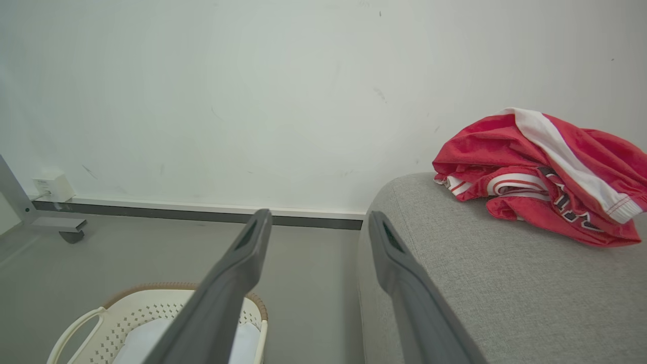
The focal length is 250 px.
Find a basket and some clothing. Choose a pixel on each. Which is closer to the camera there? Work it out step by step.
Basket: at (153, 301), depth ≈ 47.0 cm
Clothing: at (562, 172), depth ≈ 24.6 cm
Comparison: 24.6 < 47.0
Answer: clothing
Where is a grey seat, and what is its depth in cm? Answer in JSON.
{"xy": [544, 293], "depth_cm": 22.0}
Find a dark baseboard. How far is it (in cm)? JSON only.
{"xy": [66, 208], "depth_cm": 83.5}
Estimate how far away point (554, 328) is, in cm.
19.5
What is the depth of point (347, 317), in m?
0.575
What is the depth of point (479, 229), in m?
0.298
